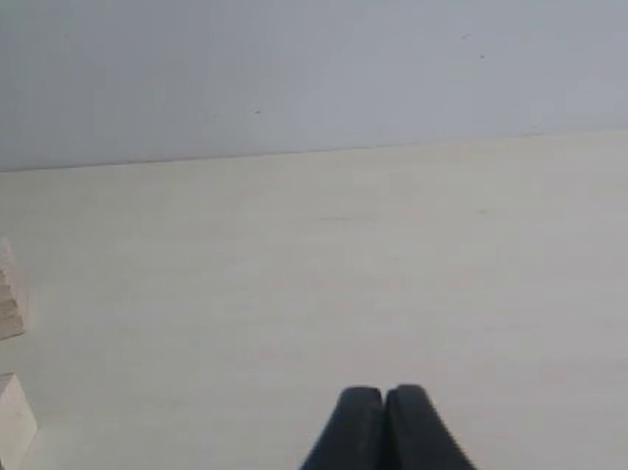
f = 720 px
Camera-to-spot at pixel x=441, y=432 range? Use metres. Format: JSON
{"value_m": 0.098}

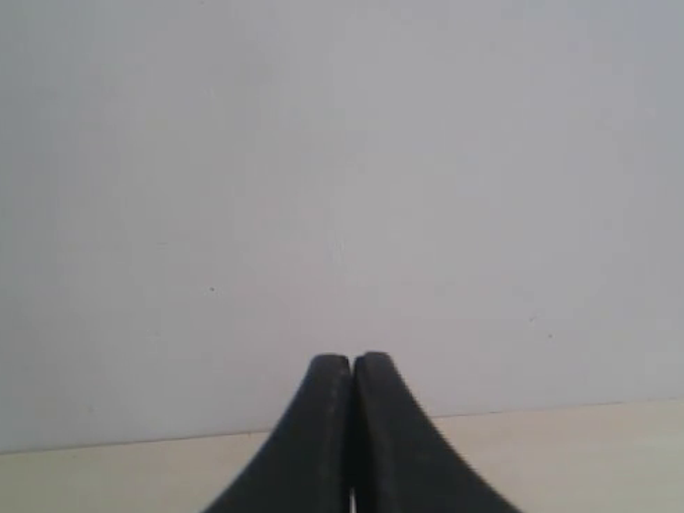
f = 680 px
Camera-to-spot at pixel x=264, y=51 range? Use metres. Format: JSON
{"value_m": 0.527}

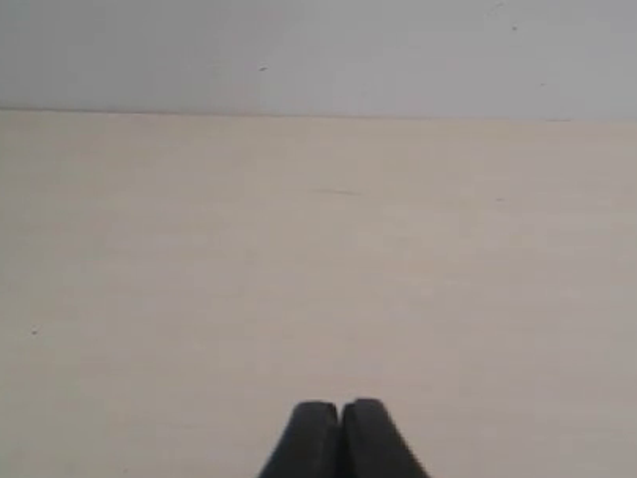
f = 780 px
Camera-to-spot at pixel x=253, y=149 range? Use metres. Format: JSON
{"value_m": 0.639}

